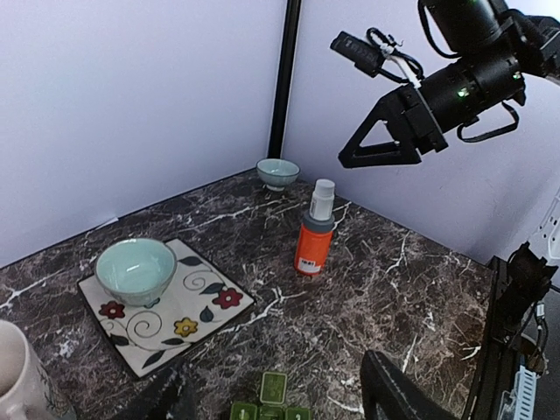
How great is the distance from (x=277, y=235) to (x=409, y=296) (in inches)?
11.06

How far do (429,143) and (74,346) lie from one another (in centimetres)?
48.2

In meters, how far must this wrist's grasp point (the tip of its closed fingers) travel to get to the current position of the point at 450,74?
0.272

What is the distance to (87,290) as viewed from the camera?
0.385m

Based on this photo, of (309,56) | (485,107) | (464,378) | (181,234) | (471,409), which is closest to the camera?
(485,107)

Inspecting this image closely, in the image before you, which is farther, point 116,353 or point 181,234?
point 181,234

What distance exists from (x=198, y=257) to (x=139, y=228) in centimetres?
16.8

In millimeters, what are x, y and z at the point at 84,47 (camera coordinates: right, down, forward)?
(-336, -292, 408)

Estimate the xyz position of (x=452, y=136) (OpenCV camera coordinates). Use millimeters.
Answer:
(430, -178, 613)

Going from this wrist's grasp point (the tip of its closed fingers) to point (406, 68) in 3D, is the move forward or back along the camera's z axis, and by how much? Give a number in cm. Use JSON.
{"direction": "forward", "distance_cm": 14.3}

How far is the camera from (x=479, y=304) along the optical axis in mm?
468

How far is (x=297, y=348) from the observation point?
380 mm

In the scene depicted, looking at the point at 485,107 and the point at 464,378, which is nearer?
the point at 485,107

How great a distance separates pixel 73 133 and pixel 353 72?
68.2 cm

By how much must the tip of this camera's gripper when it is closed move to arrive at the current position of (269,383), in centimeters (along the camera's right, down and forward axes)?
(-0.6, 13.5, 20.1)

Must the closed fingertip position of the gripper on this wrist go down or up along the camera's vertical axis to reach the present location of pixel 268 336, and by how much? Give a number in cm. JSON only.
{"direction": "down", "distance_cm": 11.9}

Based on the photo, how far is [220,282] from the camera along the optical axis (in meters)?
0.454

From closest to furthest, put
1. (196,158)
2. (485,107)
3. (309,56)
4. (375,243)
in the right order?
(485,107)
(375,243)
(196,158)
(309,56)

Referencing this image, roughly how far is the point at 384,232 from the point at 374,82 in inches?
15.04

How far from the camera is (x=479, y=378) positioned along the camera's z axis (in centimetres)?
33.0

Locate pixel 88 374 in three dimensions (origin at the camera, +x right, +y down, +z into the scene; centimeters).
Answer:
(-23.1, 20.5, 29.0)

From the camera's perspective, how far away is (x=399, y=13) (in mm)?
581

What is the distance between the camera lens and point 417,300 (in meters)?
0.475

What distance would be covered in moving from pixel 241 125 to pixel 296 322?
1.904ft

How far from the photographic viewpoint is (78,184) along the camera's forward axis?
1.676ft

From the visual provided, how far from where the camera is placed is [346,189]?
863 millimetres

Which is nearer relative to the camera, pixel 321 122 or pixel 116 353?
pixel 116 353
